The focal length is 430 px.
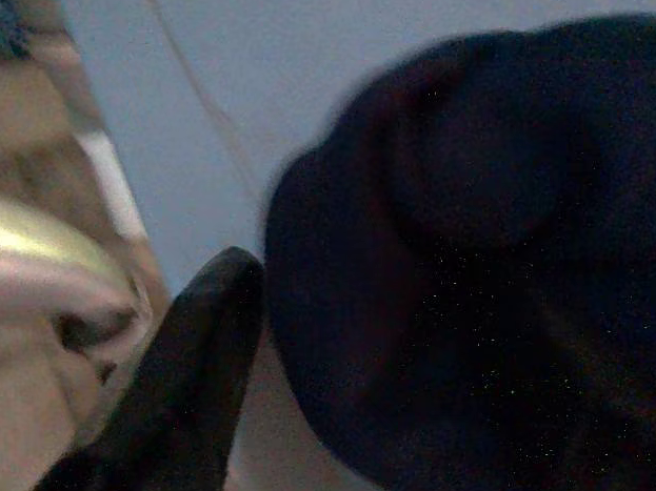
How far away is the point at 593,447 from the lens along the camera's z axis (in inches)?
2.32

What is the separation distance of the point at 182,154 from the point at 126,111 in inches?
1.25

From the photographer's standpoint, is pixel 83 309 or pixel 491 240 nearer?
pixel 491 240

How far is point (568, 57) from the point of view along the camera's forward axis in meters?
0.070

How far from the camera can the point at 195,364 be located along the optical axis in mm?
62

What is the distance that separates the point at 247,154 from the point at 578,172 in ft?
0.274

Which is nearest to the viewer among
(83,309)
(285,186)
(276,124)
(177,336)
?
(177,336)

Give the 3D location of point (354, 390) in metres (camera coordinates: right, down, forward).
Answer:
(0.005, 0.027, 0.080)

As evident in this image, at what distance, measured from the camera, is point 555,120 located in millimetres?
72

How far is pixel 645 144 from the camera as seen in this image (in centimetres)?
6.5

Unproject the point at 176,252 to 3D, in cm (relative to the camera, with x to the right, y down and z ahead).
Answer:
(-4.1, 0.2, 11.5)

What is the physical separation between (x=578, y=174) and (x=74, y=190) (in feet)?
3.435

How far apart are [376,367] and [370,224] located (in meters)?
0.027

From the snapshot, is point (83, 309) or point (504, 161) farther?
point (83, 309)

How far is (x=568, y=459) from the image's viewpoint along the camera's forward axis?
0.200ft

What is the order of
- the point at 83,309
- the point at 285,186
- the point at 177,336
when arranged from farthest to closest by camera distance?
the point at 83,309 → the point at 285,186 → the point at 177,336

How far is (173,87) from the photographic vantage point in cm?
13.9

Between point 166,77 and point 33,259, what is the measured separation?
0.297 metres

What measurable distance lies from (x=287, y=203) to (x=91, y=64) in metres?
0.114

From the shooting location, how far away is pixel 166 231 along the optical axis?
108 millimetres

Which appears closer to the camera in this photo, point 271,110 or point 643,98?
point 643,98

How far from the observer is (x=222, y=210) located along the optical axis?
0.385 feet

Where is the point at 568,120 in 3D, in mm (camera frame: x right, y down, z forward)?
(40, -21, 71)
